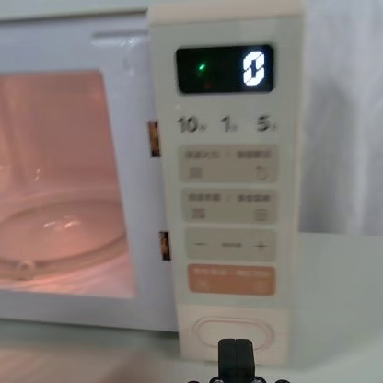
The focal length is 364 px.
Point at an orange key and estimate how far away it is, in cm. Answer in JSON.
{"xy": [233, 279], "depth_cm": 24.4}
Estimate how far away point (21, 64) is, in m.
0.206
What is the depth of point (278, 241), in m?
0.228
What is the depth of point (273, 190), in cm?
21.4
